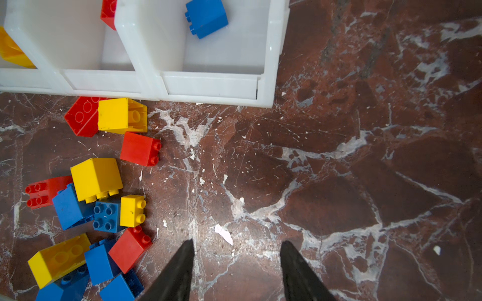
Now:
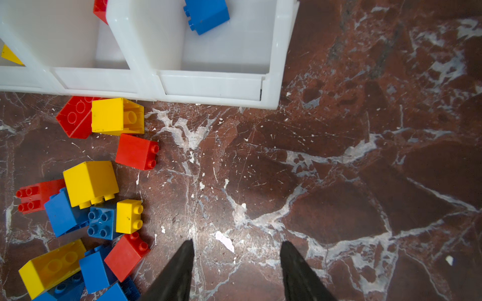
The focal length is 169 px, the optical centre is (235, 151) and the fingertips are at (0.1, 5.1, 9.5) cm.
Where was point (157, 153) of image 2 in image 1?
[159, 150]
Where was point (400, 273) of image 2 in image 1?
[390, 263]
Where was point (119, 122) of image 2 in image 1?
[124, 120]
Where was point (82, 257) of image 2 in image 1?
[87, 250]
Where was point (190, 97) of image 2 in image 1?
[191, 97]
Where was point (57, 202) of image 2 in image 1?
[64, 197]
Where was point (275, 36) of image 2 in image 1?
[268, 40]
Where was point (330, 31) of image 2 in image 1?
[322, 34]
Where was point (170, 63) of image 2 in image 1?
[172, 65]
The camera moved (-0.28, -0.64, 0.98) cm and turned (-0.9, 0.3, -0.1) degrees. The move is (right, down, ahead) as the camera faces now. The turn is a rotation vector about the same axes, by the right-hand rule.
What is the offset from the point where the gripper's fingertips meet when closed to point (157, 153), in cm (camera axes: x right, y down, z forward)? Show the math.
Same point in image 1: (159, 150)
Lens distortion: small
Corrected for the turn = (159, 150) rotated by (0.9, -0.3, 0.1) degrees = (158, 147)
Parallax in y = 147 - 153 = -6 px, too small to triangulate
Depth by eye: about 20.2 cm
Right of the camera = (x - centre x) * depth / focal length = (157 - 235) * 20.2 / 169 = -9.3 cm
Down from the camera = (y - centre y) * depth / focal length = (153 - 151) * 20.2 / 169 = 0.2 cm
From the fingertips = (right, down, depth) - fingertips = (-9.3, 0.2, 20.2) - (0.1, 5.1, 9.5) = (-9.4, -4.9, 10.7) cm
Between the fingers? no
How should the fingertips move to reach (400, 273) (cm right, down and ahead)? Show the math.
Same point in image 1: (390, 263)
Lens distortion: small
Corrected for the turn = (390, 263) rotated by (0.9, -0.3, 0.1) degrees = (387, 259)
Parallax in y = 259 - 273 = -14 px
Pixels from centre = 259 - 151 = 108 px
Depth = (focal length * move down - pixels from centre * move ahead) / parallax = (169 * (-0.64) - 108 * 0.98) / (-14) = (-108.16 - 105.84) / (-14) = -214 / (-14) = 15.3 cm
Right of the camera: about 15.0 cm
Down from the camera: about 10.4 cm
From the fingertips = (right, down, depth) - fingertips = (15.0, 10.4, 15.3) - (0.1, 5.1, 9.5) = (14.9, 5.3, 5.8) cm
Between the fingers? no
